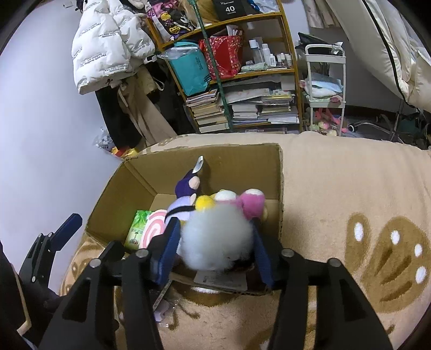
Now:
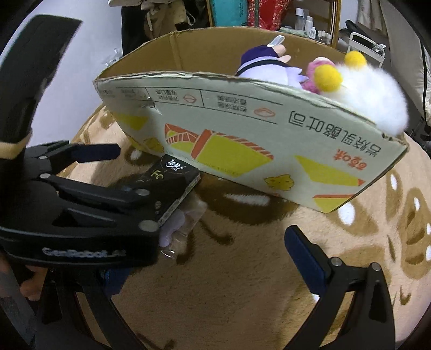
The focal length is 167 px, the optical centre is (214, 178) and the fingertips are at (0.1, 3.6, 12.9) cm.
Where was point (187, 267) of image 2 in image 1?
[175, 332]
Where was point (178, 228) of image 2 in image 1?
[166, 311]
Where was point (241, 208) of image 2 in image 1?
[202, 295]
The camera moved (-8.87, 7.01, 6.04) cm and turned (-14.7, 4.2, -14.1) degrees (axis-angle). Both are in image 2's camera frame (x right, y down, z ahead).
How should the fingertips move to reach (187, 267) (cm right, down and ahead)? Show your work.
In image 1: (175, 332)
Lens distortion: too large to triangulate
Estimated depth ~ 13.3 cm
Right of the camera ~ -2.4 cm
Down from the camera ~ 8.0 cm
From the fingertips = (right, down, depth) - fingertips = (-2.4, 8.0, 13.3) - (0.1, 3.6, 12.9) = (-2.5, 4.4, 0.4) cm
Between the fingers? no
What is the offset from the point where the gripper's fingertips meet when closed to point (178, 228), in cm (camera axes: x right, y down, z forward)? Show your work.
In image 1: (166, 311)
Lens distortion: too large to triangulate
Estimated depth ~ 15.2 cm
Right of the camera ~ -3.5 cm
Down from the camera ~ 4.8 cm
From the fingertips = (right, down, depth) - fingertips = (-3.5, 4.8, 15.2) - (0.1, 3.6, 12.9) = (-3.6, 1.2, 2.3) cm
Between the fingers? no
